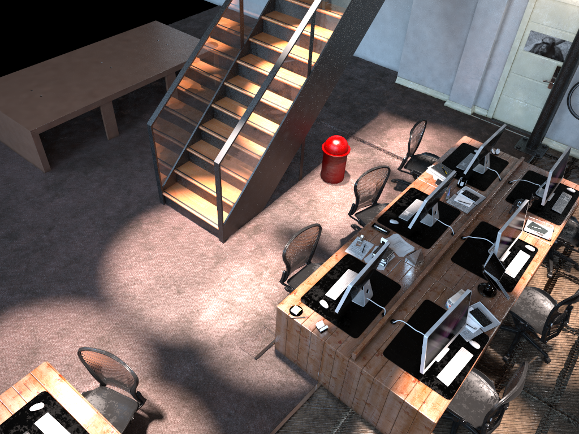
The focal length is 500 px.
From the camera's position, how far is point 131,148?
785 centimetres

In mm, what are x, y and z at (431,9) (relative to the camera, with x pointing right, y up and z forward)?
(2461, 3600, 8711)

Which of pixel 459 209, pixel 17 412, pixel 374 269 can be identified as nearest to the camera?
pixel 17 412

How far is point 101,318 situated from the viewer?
554 centimetres

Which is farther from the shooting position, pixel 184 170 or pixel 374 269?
pixel 184 170

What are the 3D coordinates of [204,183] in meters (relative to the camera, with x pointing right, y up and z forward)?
(-1.12, 0.45, 6.64)

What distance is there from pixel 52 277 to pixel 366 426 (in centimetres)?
393

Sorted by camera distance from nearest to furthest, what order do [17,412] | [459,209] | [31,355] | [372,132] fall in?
[17,412] < [31,355] < [459,209] < [372,132]

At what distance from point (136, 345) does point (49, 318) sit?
1.06 metres

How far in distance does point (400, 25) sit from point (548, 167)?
3.86 meters

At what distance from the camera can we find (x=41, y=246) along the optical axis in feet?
20.5

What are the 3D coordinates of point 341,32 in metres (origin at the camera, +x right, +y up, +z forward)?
(0.67, 2.37, 6.44)

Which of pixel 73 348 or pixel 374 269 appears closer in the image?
pixel 374 269

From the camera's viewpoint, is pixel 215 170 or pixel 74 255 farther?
pixel 74 255

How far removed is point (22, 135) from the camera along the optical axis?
7071mm

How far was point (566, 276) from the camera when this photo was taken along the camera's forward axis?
6.35m

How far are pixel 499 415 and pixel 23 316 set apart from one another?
496 cm

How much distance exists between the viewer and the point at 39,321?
17.9 ft

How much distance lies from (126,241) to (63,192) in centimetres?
141

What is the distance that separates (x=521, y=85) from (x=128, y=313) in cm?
715

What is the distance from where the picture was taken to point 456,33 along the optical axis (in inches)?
341

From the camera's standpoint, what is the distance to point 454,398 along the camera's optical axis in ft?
15.0

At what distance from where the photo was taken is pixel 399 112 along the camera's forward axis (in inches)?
356
